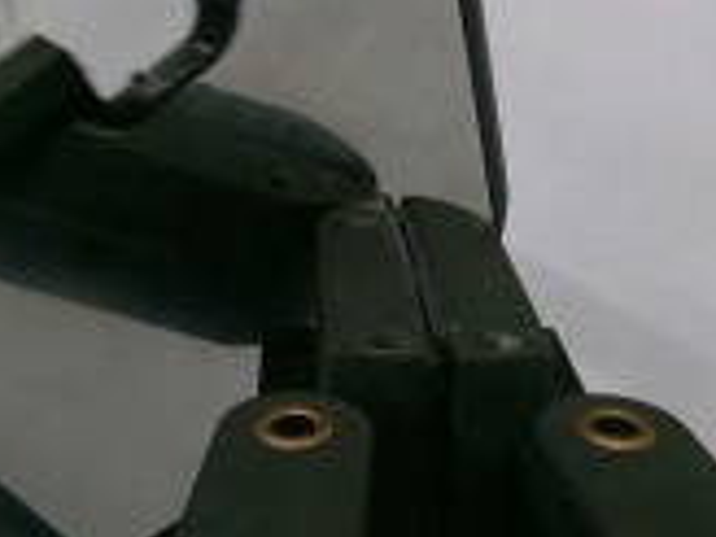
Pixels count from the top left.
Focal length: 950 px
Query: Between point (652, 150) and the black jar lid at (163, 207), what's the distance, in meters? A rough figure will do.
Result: Just about 0.20 meters.
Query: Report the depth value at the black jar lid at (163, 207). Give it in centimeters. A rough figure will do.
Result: Its depth is about 10 centimeters.
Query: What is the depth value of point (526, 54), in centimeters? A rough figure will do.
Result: 31 centimeters.
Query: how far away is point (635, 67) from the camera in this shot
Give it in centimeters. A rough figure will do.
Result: 29 centimeters, roughly.
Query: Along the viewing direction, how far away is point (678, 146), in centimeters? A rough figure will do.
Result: Around 26 centimeters.
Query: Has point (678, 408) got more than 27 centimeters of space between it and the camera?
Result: no
